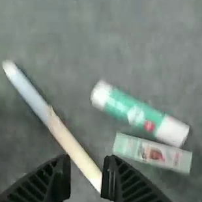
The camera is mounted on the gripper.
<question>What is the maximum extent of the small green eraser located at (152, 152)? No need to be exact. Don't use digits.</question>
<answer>Sixty millimetres.</answer>
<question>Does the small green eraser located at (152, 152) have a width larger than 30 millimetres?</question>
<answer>Nope.</answer>
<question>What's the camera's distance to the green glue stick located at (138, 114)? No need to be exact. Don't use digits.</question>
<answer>Two hundred thirty-five millimetres.</answer>
